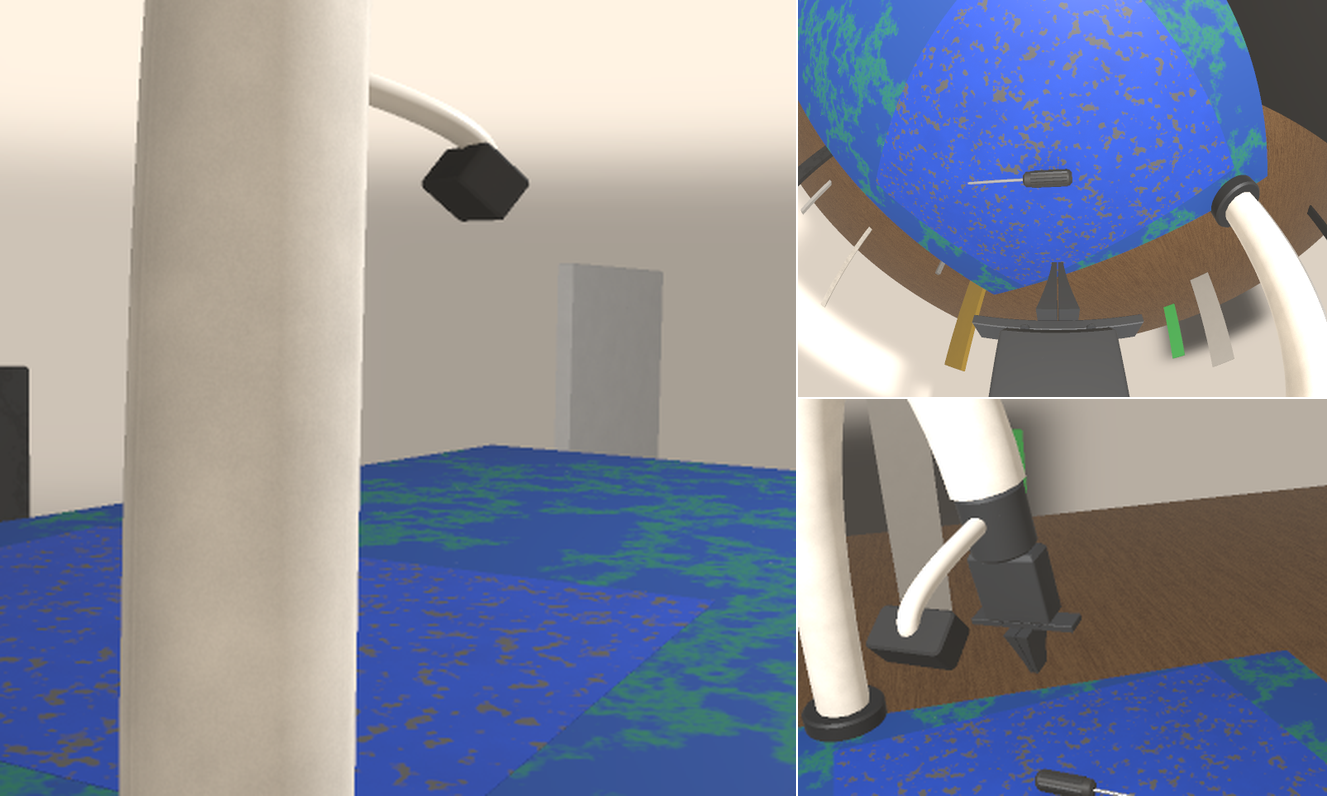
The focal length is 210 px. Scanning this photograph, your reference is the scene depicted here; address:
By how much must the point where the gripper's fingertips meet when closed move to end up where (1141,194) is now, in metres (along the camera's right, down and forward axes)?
(0.105, -0.057, 0.109)

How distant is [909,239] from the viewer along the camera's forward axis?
1946mm

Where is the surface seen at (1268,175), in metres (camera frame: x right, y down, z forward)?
(1.828, -0.201, 1.164)

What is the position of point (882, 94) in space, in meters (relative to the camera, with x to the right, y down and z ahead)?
(-0.238, -0.137, 0.174)

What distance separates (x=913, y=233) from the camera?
1.114 ft

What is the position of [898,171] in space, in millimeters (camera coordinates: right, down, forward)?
(-255, -42, 248)

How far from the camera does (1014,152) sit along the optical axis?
226mm

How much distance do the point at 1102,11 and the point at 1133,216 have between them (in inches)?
9.88

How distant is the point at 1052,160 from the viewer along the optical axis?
231mm

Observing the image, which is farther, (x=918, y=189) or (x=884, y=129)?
(x=918, y=189)

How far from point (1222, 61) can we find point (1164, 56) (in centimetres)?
7.6

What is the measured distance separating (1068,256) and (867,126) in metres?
0.395

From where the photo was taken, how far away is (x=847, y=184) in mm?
1489

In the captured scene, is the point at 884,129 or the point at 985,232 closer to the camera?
the point at 884,129

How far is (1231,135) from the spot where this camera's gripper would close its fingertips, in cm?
25.5

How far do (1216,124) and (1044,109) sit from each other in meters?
0.199

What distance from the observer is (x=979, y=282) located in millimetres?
427

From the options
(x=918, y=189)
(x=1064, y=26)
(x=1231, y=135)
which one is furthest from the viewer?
(x=918, y=189)

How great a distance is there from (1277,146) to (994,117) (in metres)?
2.039

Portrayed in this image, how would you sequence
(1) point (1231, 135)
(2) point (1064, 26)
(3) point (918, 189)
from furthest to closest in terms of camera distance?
(3) point (918, 189) → (1) point (1231, 135) → (2) point (1064, 26)

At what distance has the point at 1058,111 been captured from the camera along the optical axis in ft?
0.642

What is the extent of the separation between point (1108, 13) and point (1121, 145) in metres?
0.139

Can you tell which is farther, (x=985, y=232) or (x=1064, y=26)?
(x=985, y=232)

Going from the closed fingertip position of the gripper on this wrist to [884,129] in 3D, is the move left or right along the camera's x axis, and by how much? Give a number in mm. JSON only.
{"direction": "left", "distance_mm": 251}

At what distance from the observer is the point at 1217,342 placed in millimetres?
1370

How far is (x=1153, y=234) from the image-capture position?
11.70 inches
